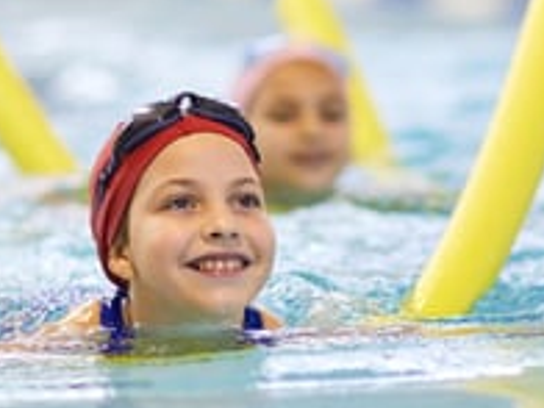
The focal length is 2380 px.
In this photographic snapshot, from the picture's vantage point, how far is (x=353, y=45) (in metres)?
11.0

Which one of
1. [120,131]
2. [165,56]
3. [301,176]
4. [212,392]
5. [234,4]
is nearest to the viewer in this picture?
[212,392]

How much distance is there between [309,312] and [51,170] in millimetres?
1623

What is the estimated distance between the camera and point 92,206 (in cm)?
389

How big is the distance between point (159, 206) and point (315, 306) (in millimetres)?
657

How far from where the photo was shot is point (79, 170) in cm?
583

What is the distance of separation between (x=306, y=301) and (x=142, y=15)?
8.09 meters

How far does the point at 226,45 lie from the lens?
1103 cm

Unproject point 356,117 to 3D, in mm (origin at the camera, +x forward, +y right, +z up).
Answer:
(6545, 232, 236)

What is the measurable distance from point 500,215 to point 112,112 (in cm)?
445

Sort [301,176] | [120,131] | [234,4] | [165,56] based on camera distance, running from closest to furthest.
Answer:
[120,131]
[301,176]
[165,56]
[234,4]

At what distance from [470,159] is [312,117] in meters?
1.63

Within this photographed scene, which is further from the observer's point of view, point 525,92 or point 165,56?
point 165,56

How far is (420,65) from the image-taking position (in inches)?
394

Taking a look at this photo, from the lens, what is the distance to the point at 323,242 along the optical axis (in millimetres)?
5120

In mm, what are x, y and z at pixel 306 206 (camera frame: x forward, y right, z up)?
(5523, 80, -6)

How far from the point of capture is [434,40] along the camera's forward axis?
11017 mm

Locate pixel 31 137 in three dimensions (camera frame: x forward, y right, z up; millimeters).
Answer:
(5762, -571, 159)

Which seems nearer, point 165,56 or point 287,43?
point 287,43

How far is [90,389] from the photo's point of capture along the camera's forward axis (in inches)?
124

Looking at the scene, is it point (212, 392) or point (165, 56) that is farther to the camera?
point (165, 56)

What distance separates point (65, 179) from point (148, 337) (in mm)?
2044

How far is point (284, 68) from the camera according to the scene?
5433 millimetres
